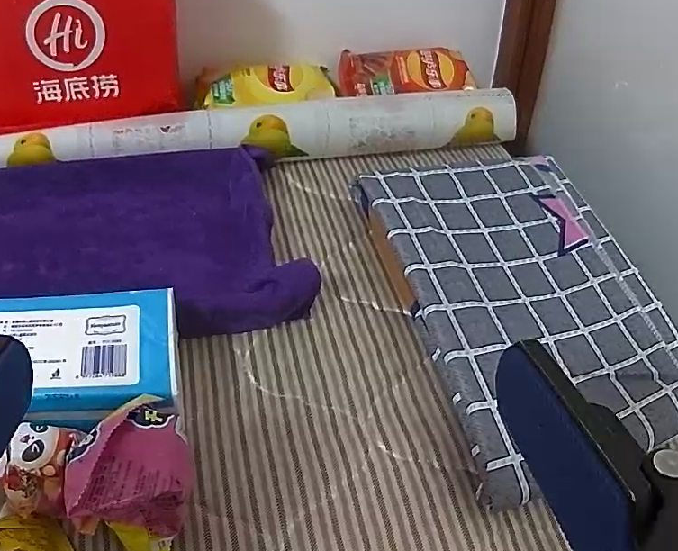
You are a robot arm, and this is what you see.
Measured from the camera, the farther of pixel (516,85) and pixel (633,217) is pixel (516,85).
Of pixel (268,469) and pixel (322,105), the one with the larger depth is pixel (322,105).
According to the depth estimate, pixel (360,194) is 55 cm from the camera.
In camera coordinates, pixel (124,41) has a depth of 49 cm.
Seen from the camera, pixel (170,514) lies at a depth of 28 cm.
